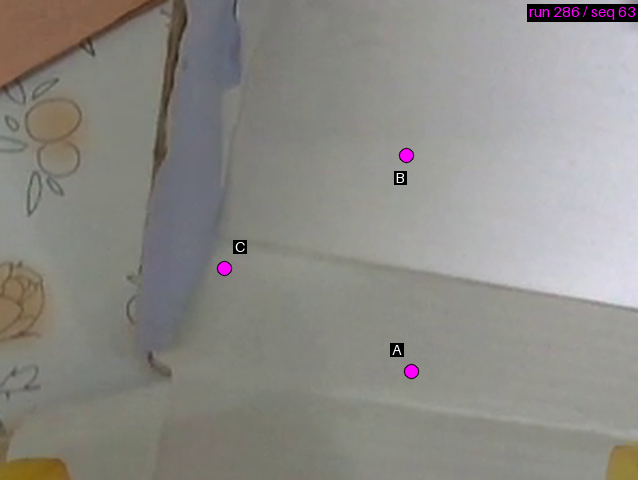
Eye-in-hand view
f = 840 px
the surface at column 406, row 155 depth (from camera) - 16.4 cm
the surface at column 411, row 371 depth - 18.7 cm
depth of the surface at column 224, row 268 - 19.0 cm
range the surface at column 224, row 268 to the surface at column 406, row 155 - 5.2 cm
